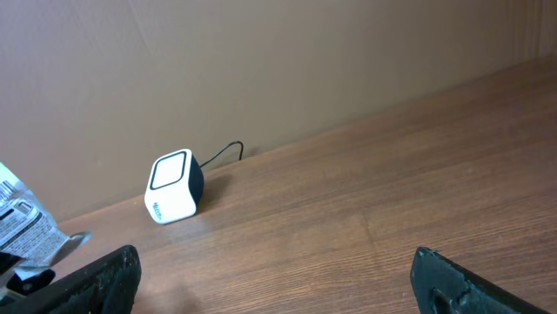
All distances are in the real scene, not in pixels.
- straight-line distance point (365, 208) to point (62, 147): 688 mm.
- lens-to-point (462, 74) distance: 575 mm.
- point (246, 248) depth estimate: 381 mm.
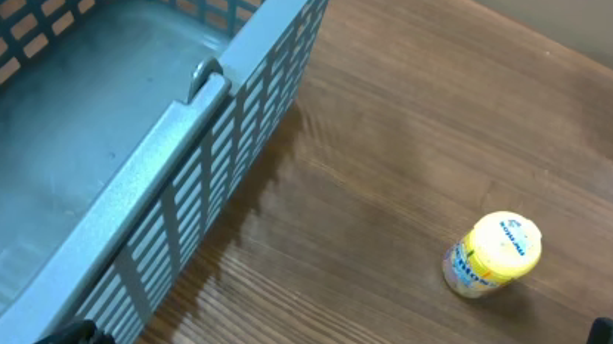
- straight-line distance point (203, 74) to point (18, 177): 325 mm.
- lens-to-point (578, 307) distance: 464 mm.
- point (130, 219) depth estimate: 160 mm.
